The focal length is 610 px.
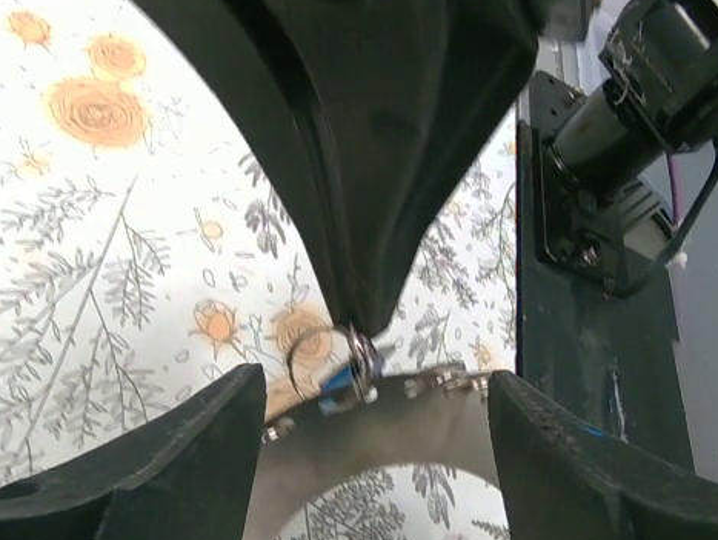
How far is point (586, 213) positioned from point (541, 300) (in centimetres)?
9.3

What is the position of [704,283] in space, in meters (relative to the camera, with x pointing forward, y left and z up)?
(0.439, -0.259, -0.010)

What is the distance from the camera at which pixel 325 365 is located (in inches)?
10.42

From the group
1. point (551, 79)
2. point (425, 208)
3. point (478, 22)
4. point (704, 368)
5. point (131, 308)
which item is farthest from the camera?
point (551, 79)

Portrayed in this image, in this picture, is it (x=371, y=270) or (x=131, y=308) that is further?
(x=131, y=308)

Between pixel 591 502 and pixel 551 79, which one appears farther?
pixel 551 79

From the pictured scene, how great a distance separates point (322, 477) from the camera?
157 mm

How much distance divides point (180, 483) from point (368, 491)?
164 millimetres

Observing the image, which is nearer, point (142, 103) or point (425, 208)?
point (425, 208)

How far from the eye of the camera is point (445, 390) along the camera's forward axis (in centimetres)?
15.7

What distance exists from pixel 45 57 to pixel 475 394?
0.847 ft

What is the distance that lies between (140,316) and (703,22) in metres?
0.316

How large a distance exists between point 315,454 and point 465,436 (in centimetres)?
4.1

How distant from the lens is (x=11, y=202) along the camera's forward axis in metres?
0.245

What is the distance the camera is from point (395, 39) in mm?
72

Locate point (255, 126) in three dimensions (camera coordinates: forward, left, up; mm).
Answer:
(106, 18, 24)

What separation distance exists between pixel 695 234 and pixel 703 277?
4.6 cm

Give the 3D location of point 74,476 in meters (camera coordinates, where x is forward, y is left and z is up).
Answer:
(0.079, 0.038, -0.027)

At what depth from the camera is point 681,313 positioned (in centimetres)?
40.6

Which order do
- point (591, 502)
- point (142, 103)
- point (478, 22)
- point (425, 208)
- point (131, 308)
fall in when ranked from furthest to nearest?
point (142, 103)
point (131, 308)
point (425, 208)
point (478, 22)
point (591, 502)

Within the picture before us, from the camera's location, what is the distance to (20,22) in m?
0.297

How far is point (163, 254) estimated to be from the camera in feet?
0.855

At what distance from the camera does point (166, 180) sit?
28.2 centimetres
